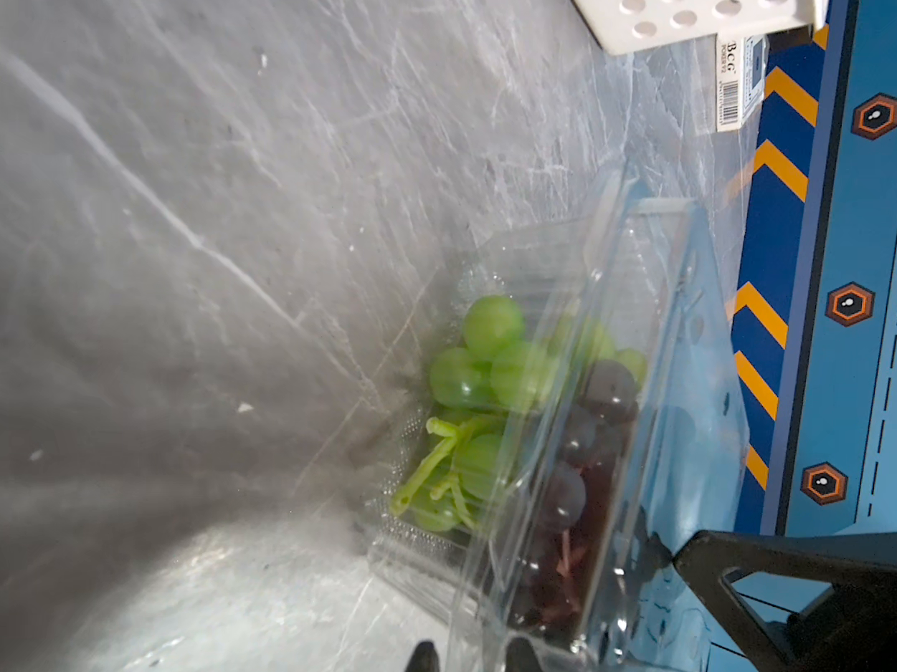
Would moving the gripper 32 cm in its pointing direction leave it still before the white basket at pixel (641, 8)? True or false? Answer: false
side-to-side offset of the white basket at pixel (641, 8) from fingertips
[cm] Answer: 6.5 cm to the right
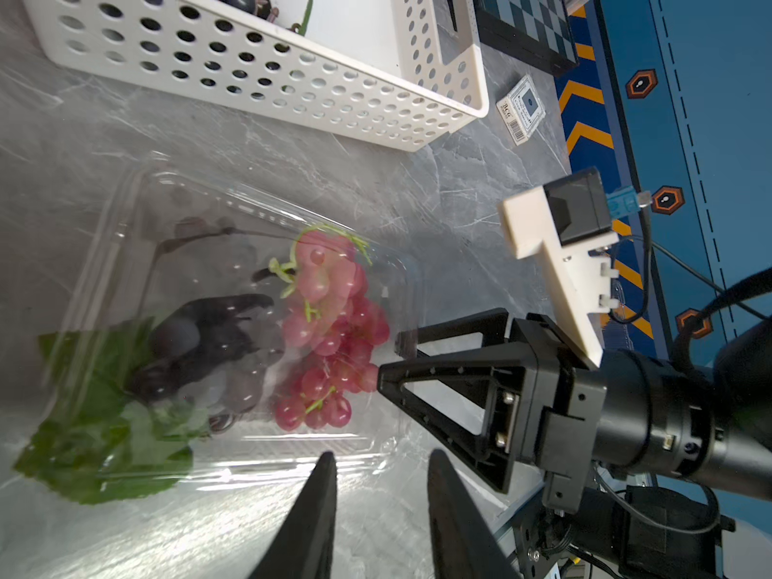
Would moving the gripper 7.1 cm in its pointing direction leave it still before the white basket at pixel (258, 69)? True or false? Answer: true
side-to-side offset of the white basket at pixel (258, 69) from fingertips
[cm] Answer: 7.3 cm to the left
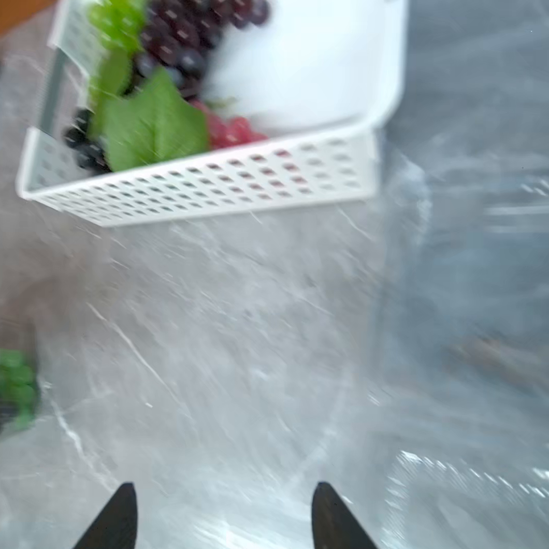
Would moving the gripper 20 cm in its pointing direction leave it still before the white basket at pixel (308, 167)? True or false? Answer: false
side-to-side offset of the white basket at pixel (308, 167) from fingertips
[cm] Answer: 4.8 cm to the right
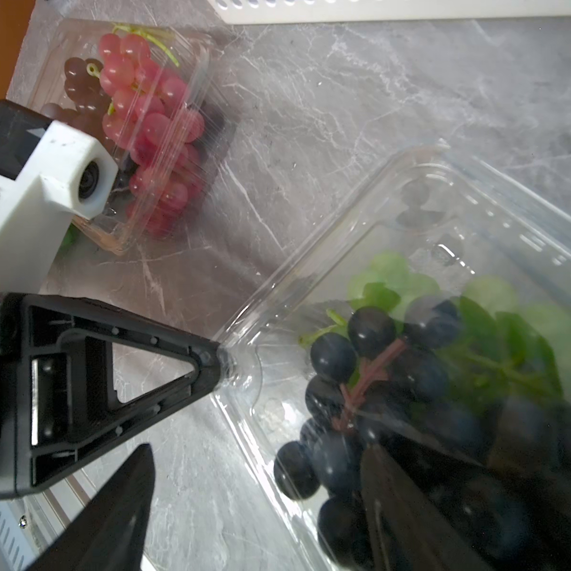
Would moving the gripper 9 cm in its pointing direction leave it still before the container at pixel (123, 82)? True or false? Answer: true
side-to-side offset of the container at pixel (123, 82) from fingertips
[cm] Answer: 8.9 cm to the left
